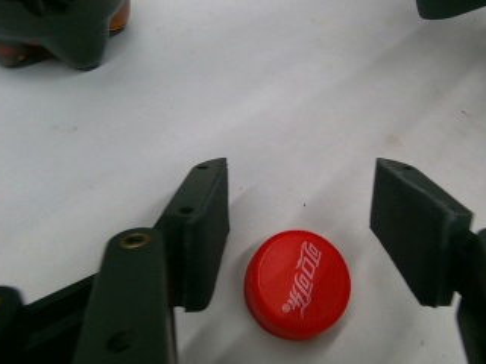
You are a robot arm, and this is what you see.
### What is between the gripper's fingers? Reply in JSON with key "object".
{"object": "red bottle cap"}

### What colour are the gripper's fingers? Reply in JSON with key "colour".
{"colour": "black"}

### How much jaw opening does the red bottle cap at x=298, y=282 require?
3.1 centimeters

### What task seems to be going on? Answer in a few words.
Picking up a bottle cap

